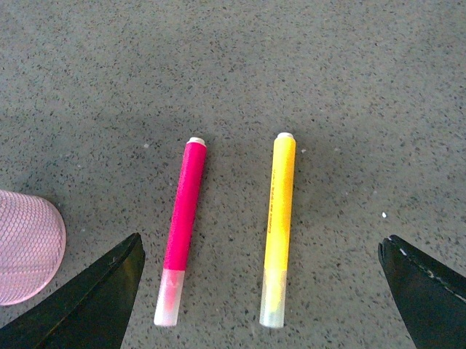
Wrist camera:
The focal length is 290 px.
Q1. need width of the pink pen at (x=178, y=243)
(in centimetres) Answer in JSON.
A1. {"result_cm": 1.4}

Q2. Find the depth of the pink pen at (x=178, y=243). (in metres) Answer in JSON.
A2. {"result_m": 0.197}

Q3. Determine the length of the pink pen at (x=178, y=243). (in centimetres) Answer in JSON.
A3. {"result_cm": 13.0}

